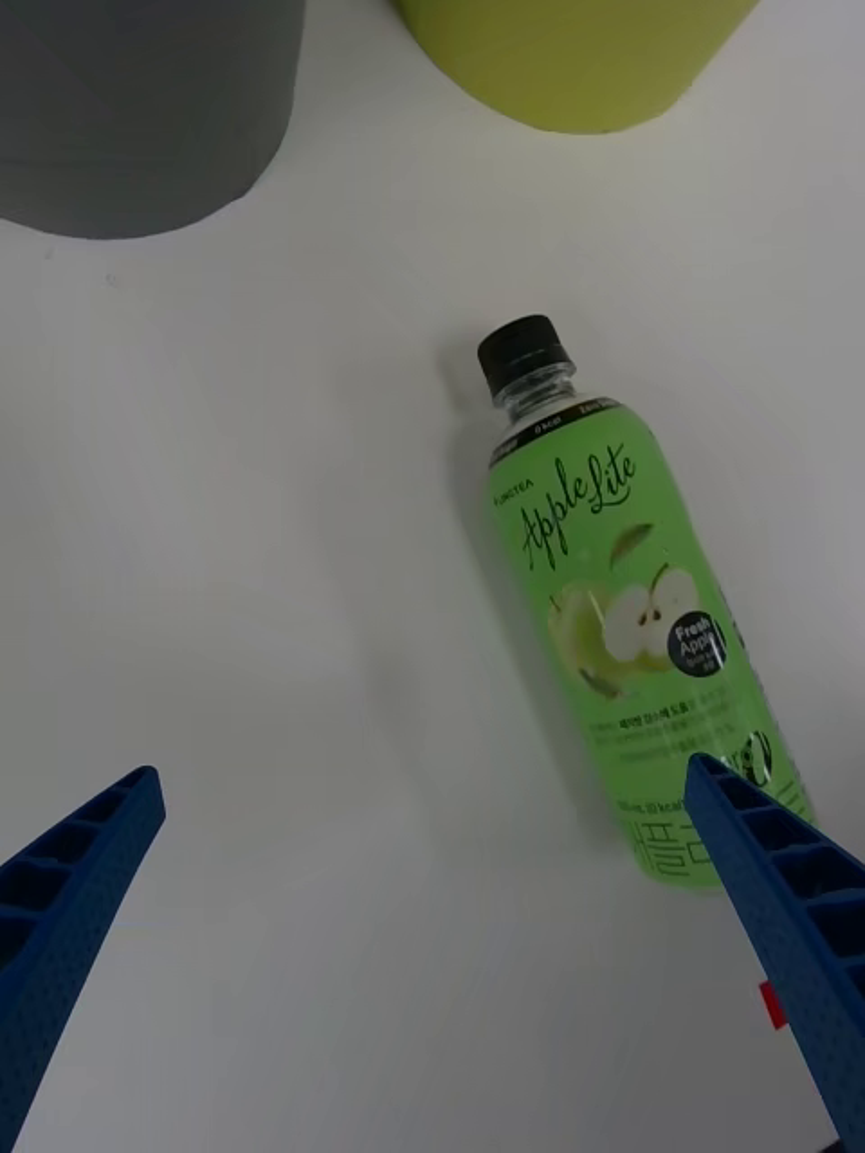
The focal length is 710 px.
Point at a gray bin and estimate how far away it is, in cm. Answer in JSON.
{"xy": [89, 118], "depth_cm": 20.7}
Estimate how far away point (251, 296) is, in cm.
27.8
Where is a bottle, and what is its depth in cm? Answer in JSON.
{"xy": [593, 523], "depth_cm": 22.8}
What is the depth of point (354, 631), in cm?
26.5
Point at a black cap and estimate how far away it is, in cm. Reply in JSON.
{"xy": [523, 346], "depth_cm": 25.0}
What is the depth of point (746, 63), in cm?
34.3
